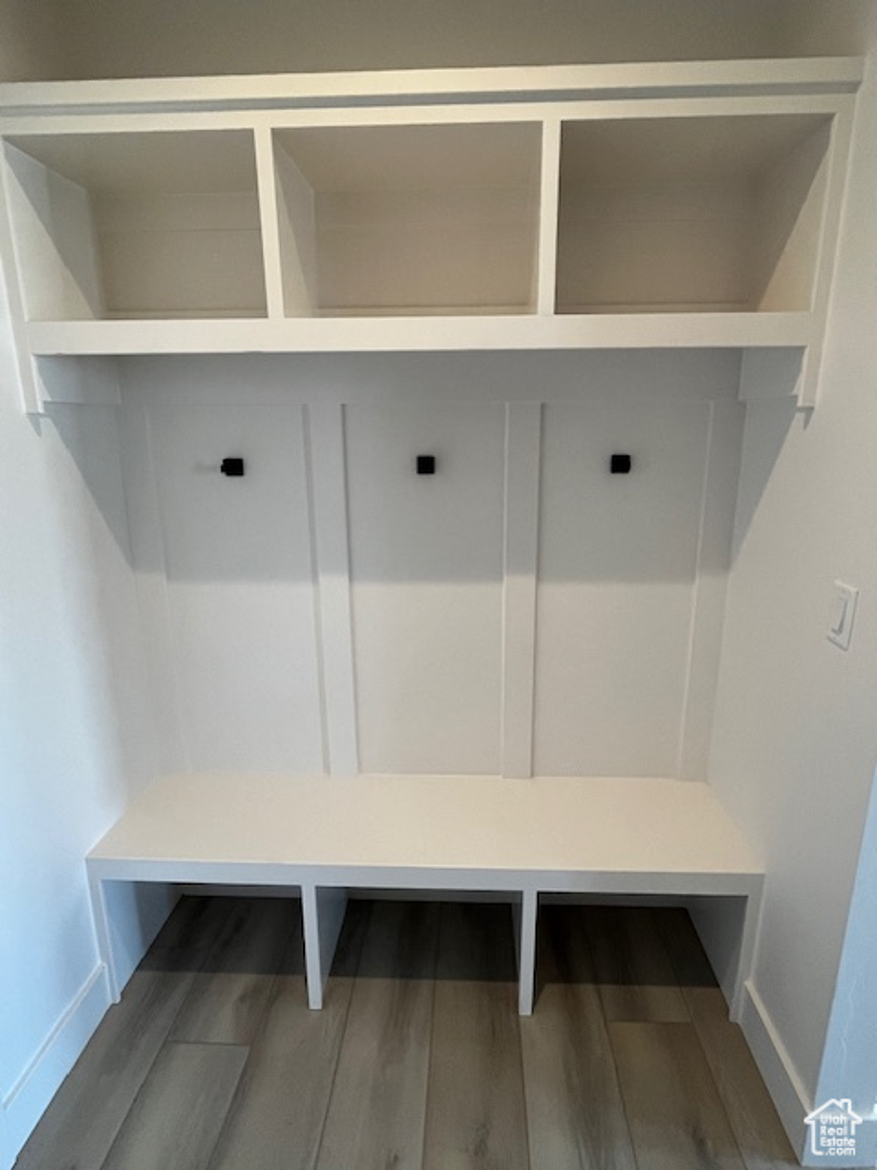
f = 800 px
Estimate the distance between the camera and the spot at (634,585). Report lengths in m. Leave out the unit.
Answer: 1.88
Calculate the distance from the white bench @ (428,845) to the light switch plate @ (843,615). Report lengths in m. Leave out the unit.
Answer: 0.97
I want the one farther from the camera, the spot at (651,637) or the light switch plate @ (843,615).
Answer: spot at (651,637)
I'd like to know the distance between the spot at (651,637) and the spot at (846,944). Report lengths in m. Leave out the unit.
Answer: 0.75
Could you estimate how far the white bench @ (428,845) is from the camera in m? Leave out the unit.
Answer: 1.76
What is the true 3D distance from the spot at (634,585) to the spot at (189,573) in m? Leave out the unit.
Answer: 1.06
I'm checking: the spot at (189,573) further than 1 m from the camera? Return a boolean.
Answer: True
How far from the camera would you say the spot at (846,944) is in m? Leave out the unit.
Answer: 1.38
